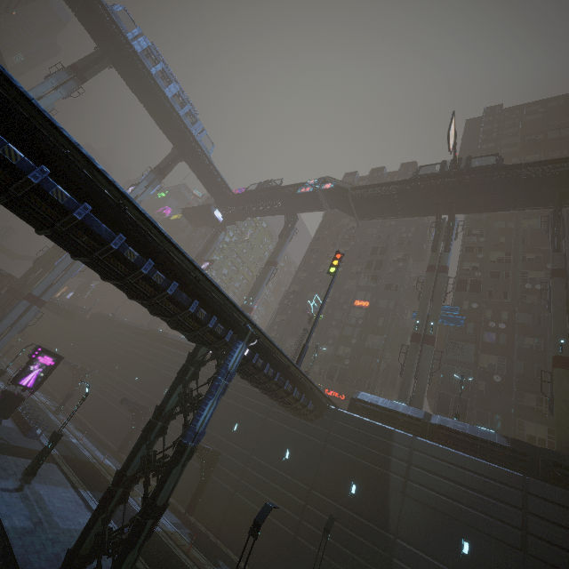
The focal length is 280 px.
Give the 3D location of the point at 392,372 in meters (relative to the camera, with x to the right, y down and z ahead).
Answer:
(14.19, 11.62, 37.38)

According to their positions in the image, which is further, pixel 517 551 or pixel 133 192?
pixel 133 192

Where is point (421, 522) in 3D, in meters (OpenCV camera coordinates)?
(8.38, 14.51, 17.36)

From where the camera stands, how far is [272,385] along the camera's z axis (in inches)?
709

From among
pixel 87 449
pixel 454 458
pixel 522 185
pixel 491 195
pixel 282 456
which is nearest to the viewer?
pixel 454 458

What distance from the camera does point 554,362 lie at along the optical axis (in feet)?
74.2

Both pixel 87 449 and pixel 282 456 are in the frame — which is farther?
pixel 87 449

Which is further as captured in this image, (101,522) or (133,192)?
(133,192)

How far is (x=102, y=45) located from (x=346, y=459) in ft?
187

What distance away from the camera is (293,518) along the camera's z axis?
20188 mm

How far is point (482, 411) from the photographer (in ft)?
92.8

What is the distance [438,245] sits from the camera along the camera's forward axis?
3419cm

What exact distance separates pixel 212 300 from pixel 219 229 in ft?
162

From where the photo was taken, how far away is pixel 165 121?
4531cm

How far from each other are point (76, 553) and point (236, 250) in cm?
7121

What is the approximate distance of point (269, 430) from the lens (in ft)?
82.4

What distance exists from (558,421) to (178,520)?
94.5 ft

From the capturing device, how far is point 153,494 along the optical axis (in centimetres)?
1166

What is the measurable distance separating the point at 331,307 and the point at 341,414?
71.3 ft

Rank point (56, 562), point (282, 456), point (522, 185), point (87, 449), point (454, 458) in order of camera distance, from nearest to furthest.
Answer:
point (56, 562)
point (454, 458)
point (282, 456)
point (87, 449)
point (522, 185)

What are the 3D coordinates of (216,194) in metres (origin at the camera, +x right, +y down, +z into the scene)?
(-13.18, -17.48, 55.12)

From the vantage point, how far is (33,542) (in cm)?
1223

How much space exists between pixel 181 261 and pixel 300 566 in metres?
21.2
